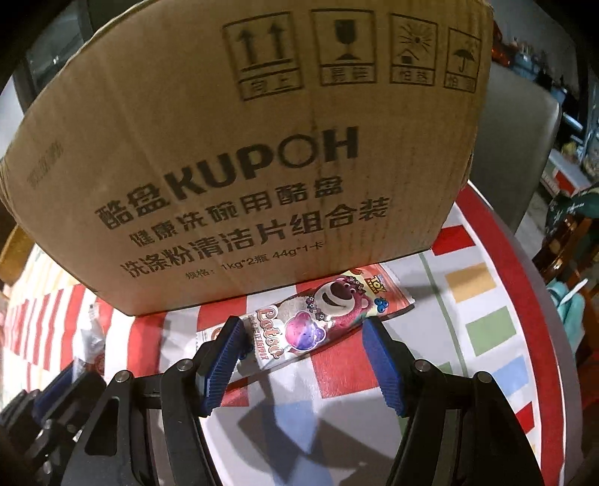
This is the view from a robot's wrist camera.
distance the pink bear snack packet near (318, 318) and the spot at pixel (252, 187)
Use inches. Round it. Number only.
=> 3
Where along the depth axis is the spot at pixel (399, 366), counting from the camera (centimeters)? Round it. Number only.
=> 7
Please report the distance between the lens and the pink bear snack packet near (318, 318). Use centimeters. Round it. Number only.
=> 12
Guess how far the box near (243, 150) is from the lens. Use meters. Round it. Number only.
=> 0.06
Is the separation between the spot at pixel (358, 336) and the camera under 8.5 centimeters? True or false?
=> False.
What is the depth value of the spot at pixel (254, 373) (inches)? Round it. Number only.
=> 4
